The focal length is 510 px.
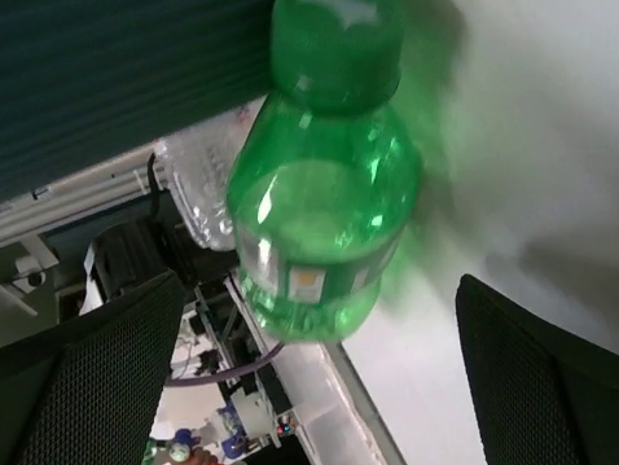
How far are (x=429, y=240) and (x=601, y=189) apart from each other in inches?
3.18

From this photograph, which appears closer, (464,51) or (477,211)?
(464,51)

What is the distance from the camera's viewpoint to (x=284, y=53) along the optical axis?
0.12 meters

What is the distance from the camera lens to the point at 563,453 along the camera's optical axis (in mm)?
74

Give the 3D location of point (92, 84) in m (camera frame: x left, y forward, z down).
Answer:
(0.048, 0.114, -0.033)

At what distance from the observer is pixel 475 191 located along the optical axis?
137 mm

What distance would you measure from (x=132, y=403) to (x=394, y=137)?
93mm

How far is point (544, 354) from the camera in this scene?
0.08m

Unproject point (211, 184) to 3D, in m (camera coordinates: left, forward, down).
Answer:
(0.065, 0.345, -0.032)

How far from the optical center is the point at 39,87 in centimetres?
10.8

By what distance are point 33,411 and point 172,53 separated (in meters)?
0.08

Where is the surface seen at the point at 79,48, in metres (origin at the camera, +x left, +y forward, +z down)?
(0.047, 0.106, -0.038)

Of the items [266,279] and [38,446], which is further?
[266,279]

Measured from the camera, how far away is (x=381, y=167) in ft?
0.45

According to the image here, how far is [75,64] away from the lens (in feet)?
0.35

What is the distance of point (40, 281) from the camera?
940mm

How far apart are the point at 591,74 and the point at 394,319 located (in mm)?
168

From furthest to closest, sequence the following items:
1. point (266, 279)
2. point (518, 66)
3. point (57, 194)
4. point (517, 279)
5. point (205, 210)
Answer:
1. point (57, 194)
2. point (205, 210)
3. point (266, 279)
4. point (517, 279)
5. point (518, 66)

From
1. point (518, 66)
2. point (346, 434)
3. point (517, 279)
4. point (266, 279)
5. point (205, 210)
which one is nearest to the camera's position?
point (518, 66)

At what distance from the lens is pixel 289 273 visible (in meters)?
0.16

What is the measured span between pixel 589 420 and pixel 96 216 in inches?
34.32

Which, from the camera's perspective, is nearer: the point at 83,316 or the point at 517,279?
the point at 83,316

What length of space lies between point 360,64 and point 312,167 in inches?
1.32
